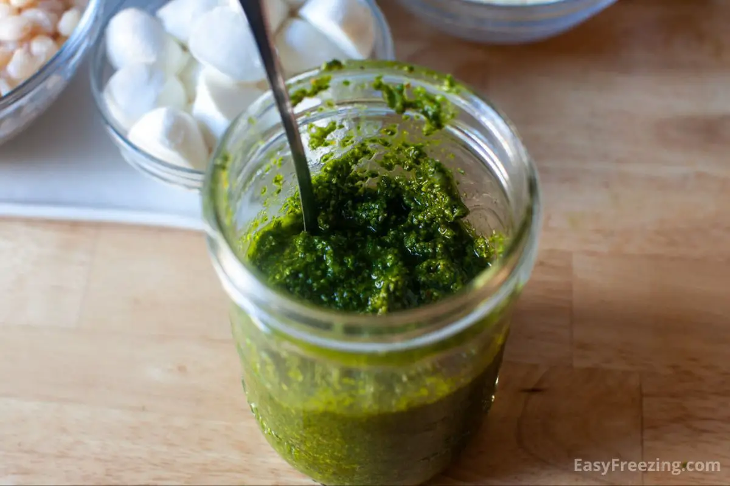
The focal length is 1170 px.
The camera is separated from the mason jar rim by 0.284 m.
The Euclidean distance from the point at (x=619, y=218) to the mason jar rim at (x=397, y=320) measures 0.153 m.
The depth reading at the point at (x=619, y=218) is 0.411 m.
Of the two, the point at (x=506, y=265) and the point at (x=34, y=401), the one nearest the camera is the point at (x=506, y=265).
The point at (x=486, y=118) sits 0.322 m from the camera.
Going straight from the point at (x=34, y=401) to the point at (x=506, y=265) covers 0.169 m.
